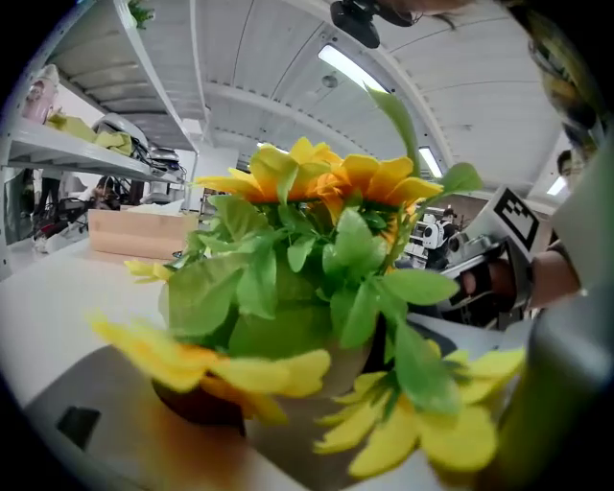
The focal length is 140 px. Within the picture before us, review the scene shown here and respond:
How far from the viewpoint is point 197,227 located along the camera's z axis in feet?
0.94

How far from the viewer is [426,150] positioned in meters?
1.83

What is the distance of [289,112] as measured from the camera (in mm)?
2171

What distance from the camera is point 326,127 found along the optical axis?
102.37 inches
